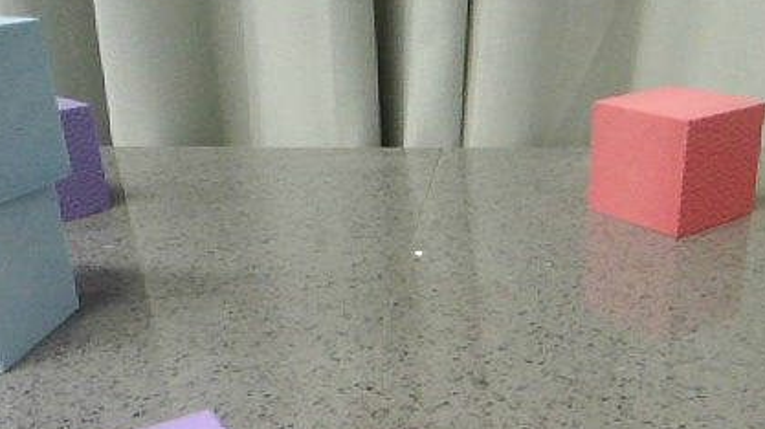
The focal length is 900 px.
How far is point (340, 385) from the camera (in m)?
0.33
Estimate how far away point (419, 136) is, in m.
0.63
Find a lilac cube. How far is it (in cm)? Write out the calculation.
Position in the image: (83, 193)
Edges: (65, 98), (88, 213)
Span in the image = √((88 - 65)² + (213 - 98)²) = 117 px
True span ≈ 6.3 cm
Distance from the camera = focal length · true span / span in the image = 900 · 6.3 / 117 = 48.5 cm
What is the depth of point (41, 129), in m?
0.35
